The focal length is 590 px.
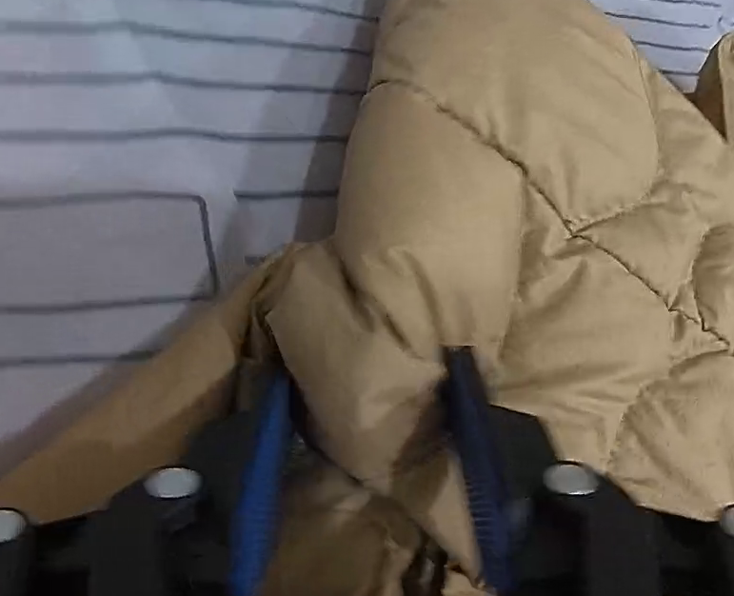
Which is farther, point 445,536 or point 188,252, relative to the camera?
point 188,252

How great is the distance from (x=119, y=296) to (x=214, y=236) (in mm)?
32

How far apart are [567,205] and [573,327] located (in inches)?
1.24

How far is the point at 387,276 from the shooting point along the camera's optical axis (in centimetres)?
11.7

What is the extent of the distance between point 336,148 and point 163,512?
14.0 cm

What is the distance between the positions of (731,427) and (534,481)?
100 millimetres

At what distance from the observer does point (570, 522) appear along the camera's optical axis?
0.246ft

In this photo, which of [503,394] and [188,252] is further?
[188,252]

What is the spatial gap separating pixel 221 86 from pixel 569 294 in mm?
122

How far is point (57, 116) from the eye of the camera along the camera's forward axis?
146 mm

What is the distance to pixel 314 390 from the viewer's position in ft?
0.38

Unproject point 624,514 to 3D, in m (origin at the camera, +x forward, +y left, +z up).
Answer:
(0.071, -0.034, -0.030)

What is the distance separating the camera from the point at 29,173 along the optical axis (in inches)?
5.43

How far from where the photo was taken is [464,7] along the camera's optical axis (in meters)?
0.15

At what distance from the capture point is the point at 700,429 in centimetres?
14.0

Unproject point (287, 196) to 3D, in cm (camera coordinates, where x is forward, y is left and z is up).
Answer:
(17.4, 2.4, 3.0)

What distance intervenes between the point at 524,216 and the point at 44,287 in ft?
0.40

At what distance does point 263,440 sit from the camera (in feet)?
0.30

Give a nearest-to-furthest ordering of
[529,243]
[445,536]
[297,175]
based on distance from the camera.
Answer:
[445,536] → [529,243] → [297,175]

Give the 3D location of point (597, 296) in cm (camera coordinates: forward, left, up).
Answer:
(13.9, -5.7, -0.1)

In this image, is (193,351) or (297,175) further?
(297,175)

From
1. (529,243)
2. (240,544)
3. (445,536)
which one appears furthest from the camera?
(529,243)

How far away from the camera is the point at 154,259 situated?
0.15m
